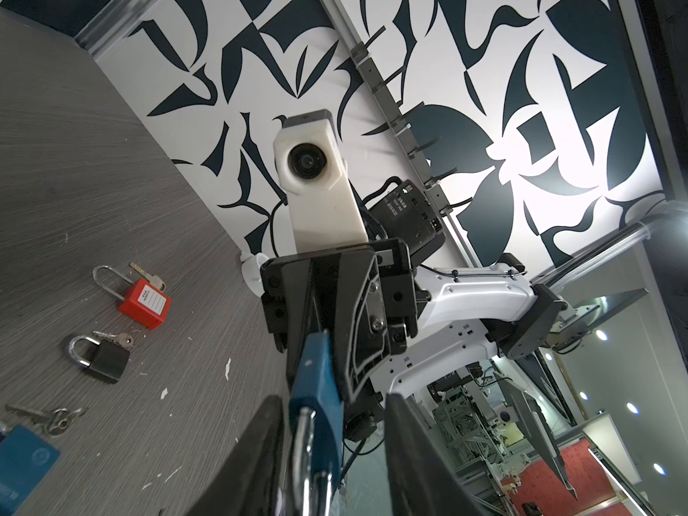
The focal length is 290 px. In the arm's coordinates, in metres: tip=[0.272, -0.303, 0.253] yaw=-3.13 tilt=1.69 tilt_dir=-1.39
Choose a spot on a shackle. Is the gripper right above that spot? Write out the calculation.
Shackle: at (306, 450)
Where the gripper would land: (328, 413)
Offset right in the image ~ -0.004 m
Offset up in the image ~ -0.013 m
Image right, in the arm's axes = (cos(yaw), sin(yaw)) = (cos(-3.13), sin(-3.13)) = (-1.000, -0.012)
Image up, in the arm's axes = (-sin(yaw), cos(yaw)) = (0.012, -1.000)
Move = offset right * image right + offset up * image up = -0.004 * (-1.000, -0.012) + (-0.013) * (0.012, -1.000) = (0.004, 0.013) m
Target = tip + move = (0.272, -0.303) + (0.004, 0.013) = (0.276, -0.290) m
Distance to move = sqrt(0.004**2 + 0.013**2) = 0.014 m
Lined up (within 0.02 m)? 0.014 < 0.02, so yes
